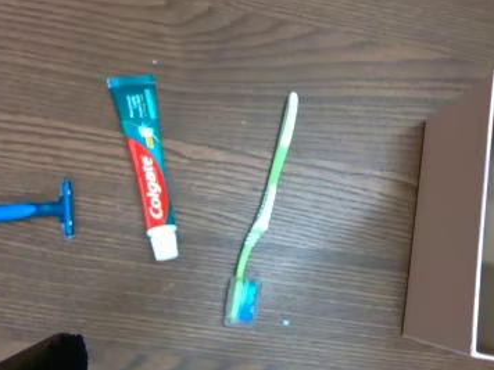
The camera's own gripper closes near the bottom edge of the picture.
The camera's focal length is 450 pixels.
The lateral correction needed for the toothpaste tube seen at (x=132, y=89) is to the left.
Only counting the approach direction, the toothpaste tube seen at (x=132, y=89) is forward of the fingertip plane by 27.5 cm.
